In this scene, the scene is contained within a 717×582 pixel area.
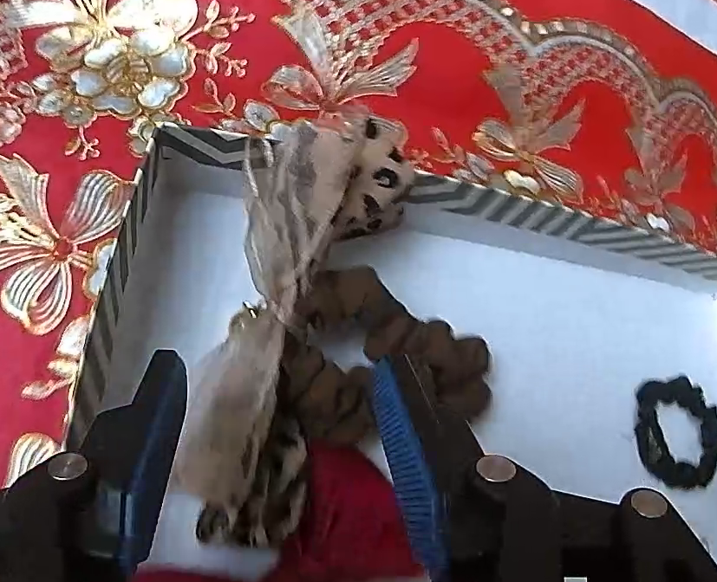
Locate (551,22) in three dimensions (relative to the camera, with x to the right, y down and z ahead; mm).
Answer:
(118, -151, 269)

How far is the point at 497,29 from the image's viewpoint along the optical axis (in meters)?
0.257

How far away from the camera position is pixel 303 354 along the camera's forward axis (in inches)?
6.21

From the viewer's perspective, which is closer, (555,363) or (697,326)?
(555,363)

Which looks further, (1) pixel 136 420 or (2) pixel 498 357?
(2) pixel 498 357

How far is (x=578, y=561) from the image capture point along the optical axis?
0.242 feet

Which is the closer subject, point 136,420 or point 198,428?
point 136,420

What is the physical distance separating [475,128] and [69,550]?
9.76 inches

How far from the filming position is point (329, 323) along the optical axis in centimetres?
16.6

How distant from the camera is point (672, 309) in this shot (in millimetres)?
261

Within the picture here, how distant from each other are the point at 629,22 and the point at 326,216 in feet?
0.904

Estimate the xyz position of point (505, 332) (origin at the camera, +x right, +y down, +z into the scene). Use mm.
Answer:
(61, 18, 216)

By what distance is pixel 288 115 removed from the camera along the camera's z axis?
0.224m

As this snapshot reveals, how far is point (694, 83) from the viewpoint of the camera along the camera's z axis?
313 mm

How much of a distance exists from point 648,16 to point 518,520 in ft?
1.174

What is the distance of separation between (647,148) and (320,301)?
25.4cm

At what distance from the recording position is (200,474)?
140mm
